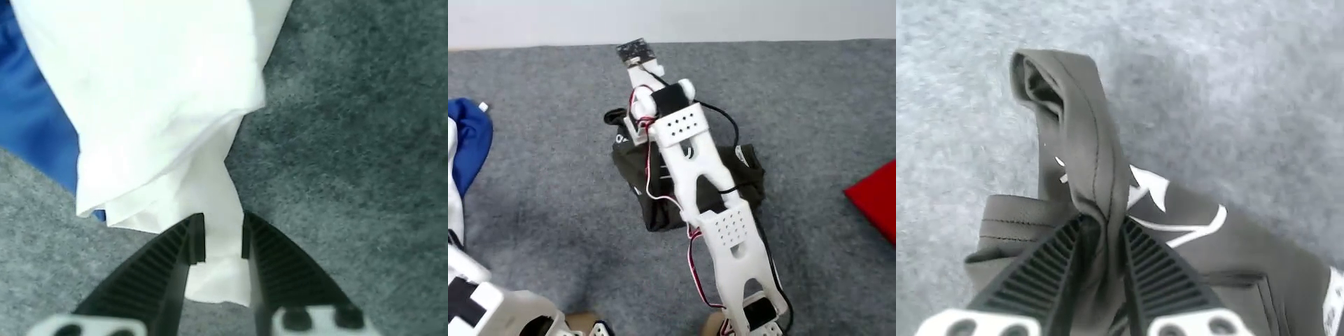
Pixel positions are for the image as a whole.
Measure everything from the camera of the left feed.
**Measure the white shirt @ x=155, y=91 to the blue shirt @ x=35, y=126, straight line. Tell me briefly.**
0.081 metres

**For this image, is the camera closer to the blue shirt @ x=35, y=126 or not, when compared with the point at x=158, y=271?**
no

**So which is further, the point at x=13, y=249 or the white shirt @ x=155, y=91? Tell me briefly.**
Farther: the point at x=13, y=249

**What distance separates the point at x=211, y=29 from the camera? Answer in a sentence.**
That's 0.082 metres.

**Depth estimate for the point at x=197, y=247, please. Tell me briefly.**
0.123 metres from the camera.

